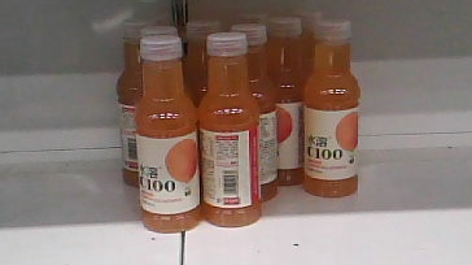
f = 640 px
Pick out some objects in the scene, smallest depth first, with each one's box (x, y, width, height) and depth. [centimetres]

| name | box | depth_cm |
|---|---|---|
| orange juice bottle | [198, 32, 64, 195] | 63.1 |
| orange juice bottle | [136, 35, 64, 198] | 63.9 |
| orange juice bottle | [183, 21, 37, 86] | 65.8 |
| orange juice bottle | [232, 23, 45, 178] | 67.5 |
| orange juice bottle | [303, 21, 57, 176] | 70.0 |
| orange juice bottle | [115, 21, 30, 166] | 73.2 |
| orange juice bottle | [267, 17, 36, 169] | 73.3 |

